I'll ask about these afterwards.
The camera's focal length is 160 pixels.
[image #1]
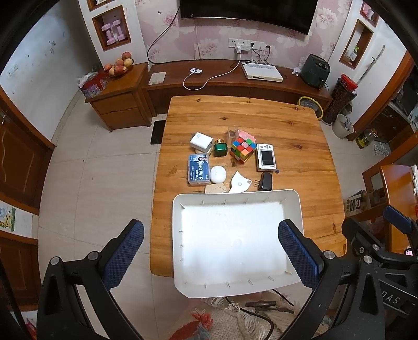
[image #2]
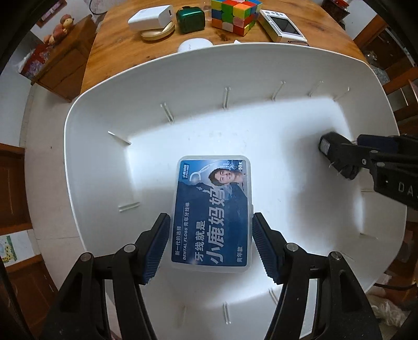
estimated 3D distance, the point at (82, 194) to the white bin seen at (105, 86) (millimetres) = 72
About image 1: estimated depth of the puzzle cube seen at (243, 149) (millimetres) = 439
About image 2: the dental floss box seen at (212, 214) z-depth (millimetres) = 104
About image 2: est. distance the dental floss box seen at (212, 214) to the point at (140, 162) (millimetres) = 98
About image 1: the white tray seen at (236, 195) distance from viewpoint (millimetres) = 369
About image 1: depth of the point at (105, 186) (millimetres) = 1116
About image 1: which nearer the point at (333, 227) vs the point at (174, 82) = point at (333, 227)
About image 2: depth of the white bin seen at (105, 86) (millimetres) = 77
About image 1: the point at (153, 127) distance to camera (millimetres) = 1336
